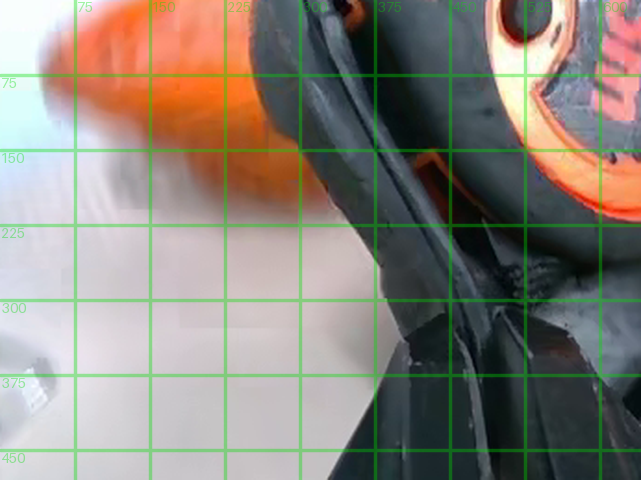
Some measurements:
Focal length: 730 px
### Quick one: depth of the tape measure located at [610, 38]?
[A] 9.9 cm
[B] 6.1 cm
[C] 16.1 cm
[A] 9.9 cm

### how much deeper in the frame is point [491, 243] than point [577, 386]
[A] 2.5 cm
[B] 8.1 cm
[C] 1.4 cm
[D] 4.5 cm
[A] 2.5 cm

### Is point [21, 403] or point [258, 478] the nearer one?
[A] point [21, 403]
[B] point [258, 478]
[B] point [258, 478]

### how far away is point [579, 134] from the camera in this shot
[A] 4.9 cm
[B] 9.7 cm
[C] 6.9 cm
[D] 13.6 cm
[B] 9.7 cm

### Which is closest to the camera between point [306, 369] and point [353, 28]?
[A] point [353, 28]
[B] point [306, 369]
[A] point [353, 28]

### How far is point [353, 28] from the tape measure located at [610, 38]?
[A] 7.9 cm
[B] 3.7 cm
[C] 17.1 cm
[B] 3.7 cm

